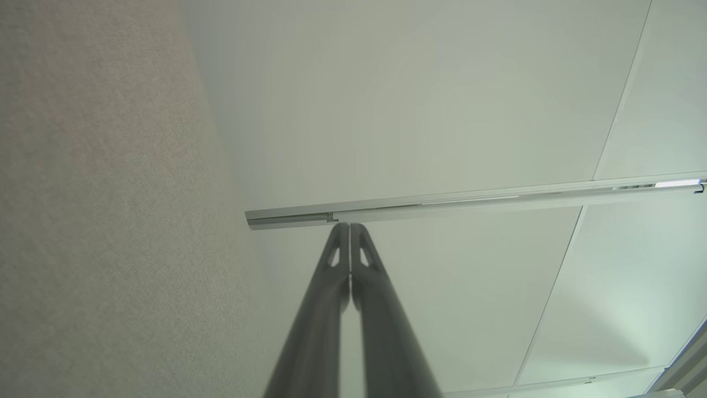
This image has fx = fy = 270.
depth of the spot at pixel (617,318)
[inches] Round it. 43 in
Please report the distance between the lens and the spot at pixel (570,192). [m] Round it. 0.79 m
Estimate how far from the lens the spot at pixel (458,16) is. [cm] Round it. 55 cm
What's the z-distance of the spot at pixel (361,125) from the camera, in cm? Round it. 66 cm
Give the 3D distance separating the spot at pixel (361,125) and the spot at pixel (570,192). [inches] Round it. 26 in
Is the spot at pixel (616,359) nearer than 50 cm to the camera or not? nope
